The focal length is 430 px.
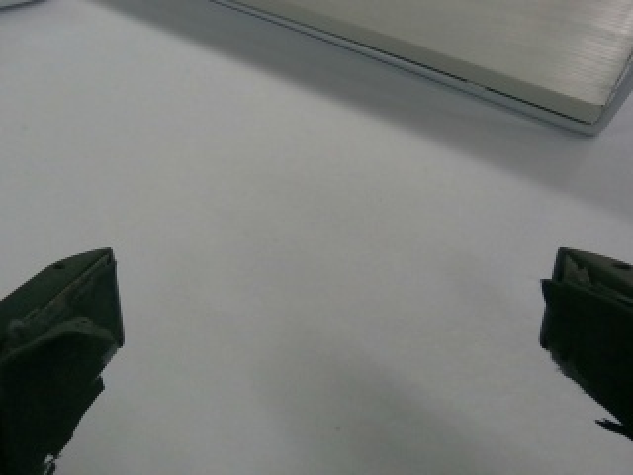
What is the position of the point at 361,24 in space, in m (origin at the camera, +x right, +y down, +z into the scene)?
(0.024, -0.117, 0.238)

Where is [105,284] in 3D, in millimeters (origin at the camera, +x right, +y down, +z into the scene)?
(-40, 9, 79)

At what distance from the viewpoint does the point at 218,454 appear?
124 millimetres

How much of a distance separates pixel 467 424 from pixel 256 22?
0.816 feet

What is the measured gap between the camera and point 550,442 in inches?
5.06

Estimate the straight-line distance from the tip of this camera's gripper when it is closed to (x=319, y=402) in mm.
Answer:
50

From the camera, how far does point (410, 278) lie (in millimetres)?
161

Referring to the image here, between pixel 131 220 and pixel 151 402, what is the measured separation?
0.076 meters

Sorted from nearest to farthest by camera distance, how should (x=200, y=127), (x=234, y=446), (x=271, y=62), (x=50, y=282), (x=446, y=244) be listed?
(x=50, y=282)
(x=234, y=446)
(x=446, y=244)
(x=200, y=127)
(x=271, y=62)

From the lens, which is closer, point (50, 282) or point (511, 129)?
point (50, 282)

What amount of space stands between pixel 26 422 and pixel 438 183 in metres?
0.169

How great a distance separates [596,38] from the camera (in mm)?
230

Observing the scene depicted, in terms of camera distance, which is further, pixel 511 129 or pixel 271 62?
pixel 271 62

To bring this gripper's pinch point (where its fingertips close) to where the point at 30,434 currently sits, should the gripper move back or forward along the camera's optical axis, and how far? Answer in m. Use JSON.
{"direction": "back", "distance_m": 0.054}

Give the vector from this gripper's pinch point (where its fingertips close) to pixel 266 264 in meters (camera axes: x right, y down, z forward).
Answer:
(-0.022, 0.004, 0.051)

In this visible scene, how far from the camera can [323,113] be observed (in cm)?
21.6

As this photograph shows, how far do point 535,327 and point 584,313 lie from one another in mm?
78

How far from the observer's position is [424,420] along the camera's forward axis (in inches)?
5.18

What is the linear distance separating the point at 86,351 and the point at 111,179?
0.136 metres

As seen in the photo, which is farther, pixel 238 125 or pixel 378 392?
pixel 238 125

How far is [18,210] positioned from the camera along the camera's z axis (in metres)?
0.176

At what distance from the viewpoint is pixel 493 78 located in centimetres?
21.4

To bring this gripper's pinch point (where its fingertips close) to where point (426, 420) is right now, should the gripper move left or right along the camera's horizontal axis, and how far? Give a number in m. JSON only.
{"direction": "right", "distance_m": 0.031}

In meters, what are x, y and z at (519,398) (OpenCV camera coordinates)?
(0.062, 0.050, 0.136)

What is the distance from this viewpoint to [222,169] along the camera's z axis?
19.2 cm

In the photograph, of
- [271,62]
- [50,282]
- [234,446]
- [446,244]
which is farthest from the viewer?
[271,62]
